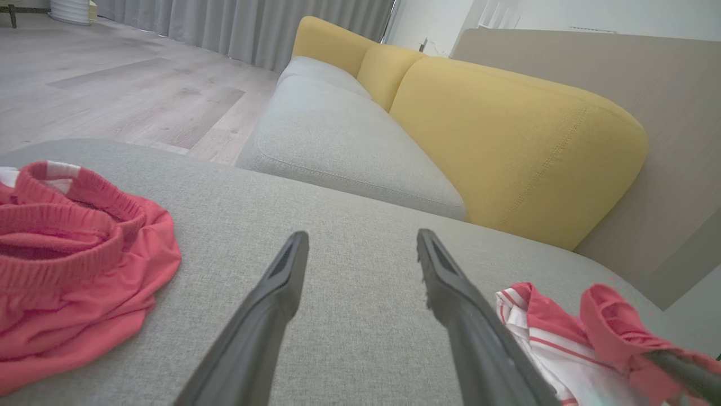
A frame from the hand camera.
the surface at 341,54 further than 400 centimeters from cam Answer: No
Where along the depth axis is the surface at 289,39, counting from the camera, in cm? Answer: 313.4 centimeters
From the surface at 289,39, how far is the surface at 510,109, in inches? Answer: 126.9 inches
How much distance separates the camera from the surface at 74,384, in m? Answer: 0.134 meters
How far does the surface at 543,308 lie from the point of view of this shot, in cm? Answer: 26.3 centimeters
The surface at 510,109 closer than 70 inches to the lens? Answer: Yes
